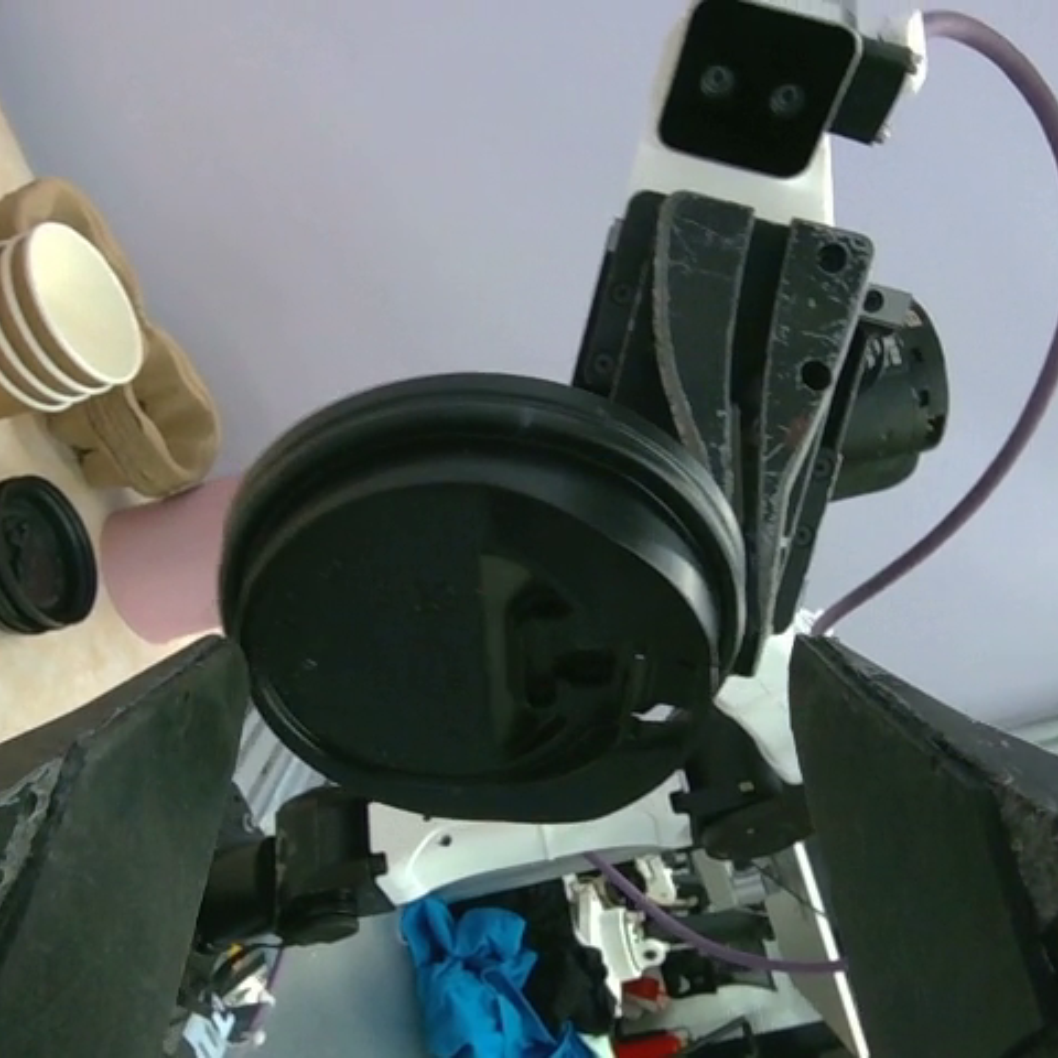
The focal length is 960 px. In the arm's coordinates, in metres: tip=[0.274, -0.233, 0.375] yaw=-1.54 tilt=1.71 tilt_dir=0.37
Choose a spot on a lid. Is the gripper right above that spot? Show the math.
Lid: pixel (488, 598)
Where the gripper would land: (511, 652)
Error right in the picture ~ -0.012 m
Error up in the picture ~ -0.003 m
Picture right, in the arm's axes = (cos(yaw), sin(yaw)) = (cos(-1.54), sin(-1.54)) = (0.031, -1.000)
Picture up, in the arm's axes = (-sin(yaw), cos(yaw)) = (1.000, 0.031)
Move = error right * picture right + error up * picture up = -0.012 * (0.031, -1.000) + (-0.003) * (1.000, 0.031) = (-0.003, 0.012) m
Goal = tip + move = (0.274, -0.233) + (-0.003, 0.012) = (0.271, -0.221) m
Length of the move = sqrt((-0.003)**2 + 0.012**2) = 0.012 m
Lined up (within 0.02 m)? 0.012 < 0.02, so yes
